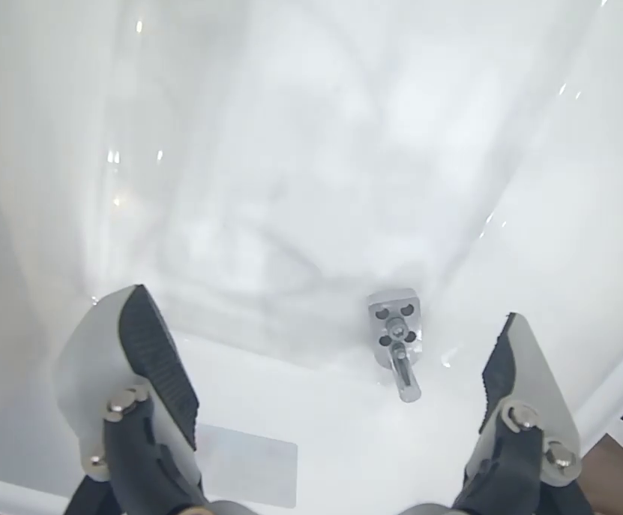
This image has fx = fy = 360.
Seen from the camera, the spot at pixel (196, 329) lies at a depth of 0.180 m.
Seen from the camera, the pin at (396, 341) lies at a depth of 0.178 m.
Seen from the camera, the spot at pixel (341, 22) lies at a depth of 0.140 m.
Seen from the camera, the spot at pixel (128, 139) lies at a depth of 0.150 m.
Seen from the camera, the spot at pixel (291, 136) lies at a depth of 0.153 m.
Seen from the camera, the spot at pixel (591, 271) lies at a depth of 0.181 m.
